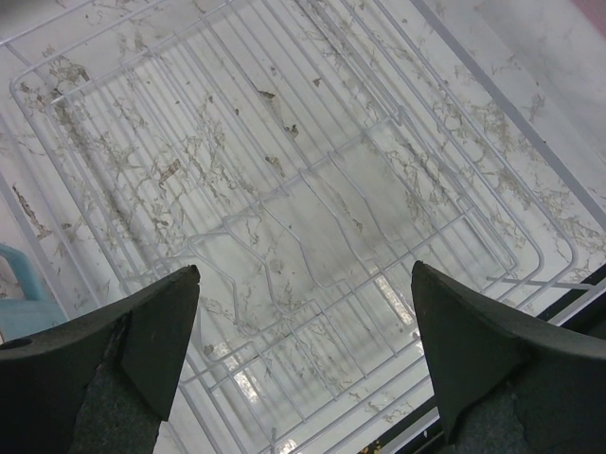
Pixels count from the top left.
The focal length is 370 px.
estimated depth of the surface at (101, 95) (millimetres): 361
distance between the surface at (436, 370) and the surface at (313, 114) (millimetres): 290
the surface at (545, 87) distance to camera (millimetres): 374
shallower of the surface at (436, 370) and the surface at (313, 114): surface at (436, 370)
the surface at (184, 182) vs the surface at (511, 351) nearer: surface at (511, 351)
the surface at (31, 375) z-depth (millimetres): 60
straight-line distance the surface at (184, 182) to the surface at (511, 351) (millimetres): 320
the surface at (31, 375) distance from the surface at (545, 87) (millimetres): 457
